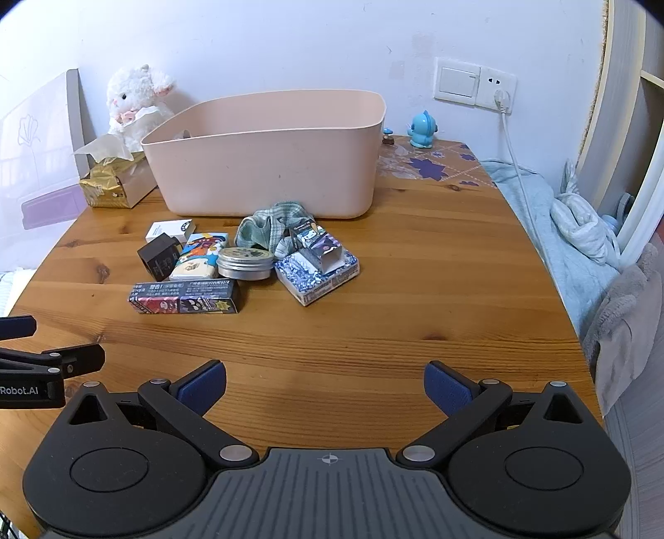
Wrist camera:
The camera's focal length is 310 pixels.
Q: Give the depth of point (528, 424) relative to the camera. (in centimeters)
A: 6cm
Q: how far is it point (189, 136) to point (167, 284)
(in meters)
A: 0.28m
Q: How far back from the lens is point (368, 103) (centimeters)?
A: 39cm
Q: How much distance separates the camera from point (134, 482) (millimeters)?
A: 42mm
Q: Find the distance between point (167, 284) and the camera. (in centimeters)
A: 27cm
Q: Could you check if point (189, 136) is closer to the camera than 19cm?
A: no
